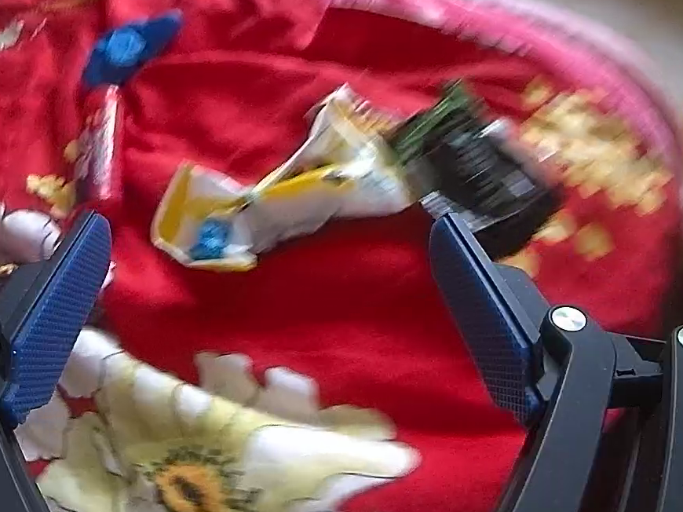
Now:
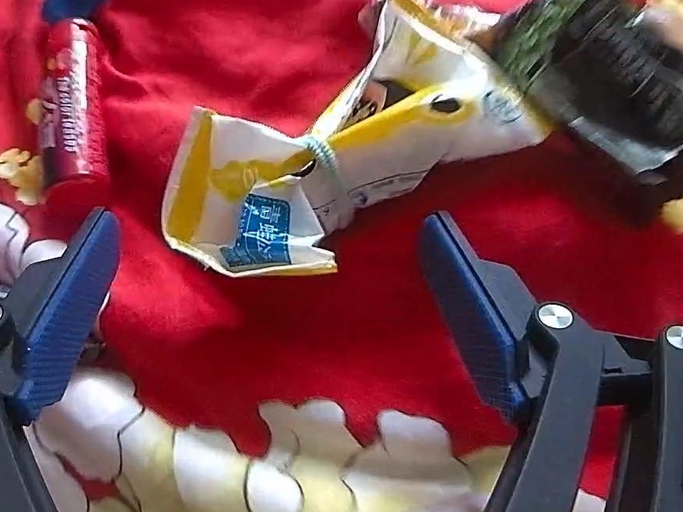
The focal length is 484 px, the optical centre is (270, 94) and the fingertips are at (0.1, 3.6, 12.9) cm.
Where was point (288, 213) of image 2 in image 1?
[228, 232]
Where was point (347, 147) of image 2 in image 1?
[271, 197]
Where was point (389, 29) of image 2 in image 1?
[324, 124]
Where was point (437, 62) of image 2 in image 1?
[343, 150]
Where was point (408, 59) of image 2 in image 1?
[328, 146]
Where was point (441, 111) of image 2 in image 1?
[331, 183]
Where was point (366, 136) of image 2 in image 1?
[283, 192]
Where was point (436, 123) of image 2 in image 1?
[330, 190]
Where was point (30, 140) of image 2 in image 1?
[65, 170]
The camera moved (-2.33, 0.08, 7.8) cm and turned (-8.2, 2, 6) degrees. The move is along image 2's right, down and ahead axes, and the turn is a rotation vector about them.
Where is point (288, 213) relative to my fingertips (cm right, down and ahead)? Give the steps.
Match in image 1: (228, 232)
Lens distortion: small
Corrected for the turn = (228, 232) rotated by (8.2, -2, -6) degrees = (223, 164)
Parallax in x = 223 - 288 = -65 px
Pixels from centre = 223 - 270 = -47 px
Depth = (focal length · move right - pixels from centre · move ahead) / parallax = (484 · (-2.33) - (-47) · 7.8) / (-65) = (-1127.72 - (-366.6)) / (-65) = -761.12 / (-65) = 11.7 cm
Right of the camera = (x - centre x) · depth / focal length = (288 - 270) · 11.7 / 484 = 0.4 cm
Down from the camera = (y - centre y) · depth / focal length = (213 - 94) · 11.7 / 484 = 2.9 cm
From the fingertips = (right, down, depth) - fingertips = (0.4, 2.9, 11.7) - (0.1, 3.6, 12.9) = (0.3, -0.7, -1.2) cm
Between the fingers? yes
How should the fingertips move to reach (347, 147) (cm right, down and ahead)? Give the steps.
Match in image 1: (271, 197)
Lens distortion: small
Corrected for the turn = (271, 197) rotated by (8.2, -2, -6) degrees = (261, 127)
Parallax in x = 261 - 347 = -86 px
Pixels from centre = 261 - 270 = -9 px
Depth = (focal length · move right - pixels from centre · move ahead) / parallax = (484 · (-2.33) - (-9) · 7.8) / (-86) = (-1127.72 - (-70.2)) / (-86) = -1057.52 / (-86) = 12.3 cm
Right of the camera = (x - centre x) · depth / focal length = (347 - 270) · 12.3 / 484 = 2.0 cm
Down from the camera = (y - centre y) · depth / focal length = (147 - 94) · 12.3 / 484 = 1.3 cm
From the fingertips = (right, down, depth) - fingertips = (2.0, 1.3, 12.3) - (0.1, 3.6, 12.9) = (1.9, -2.3, -0.6) cm
Between the fingers? no
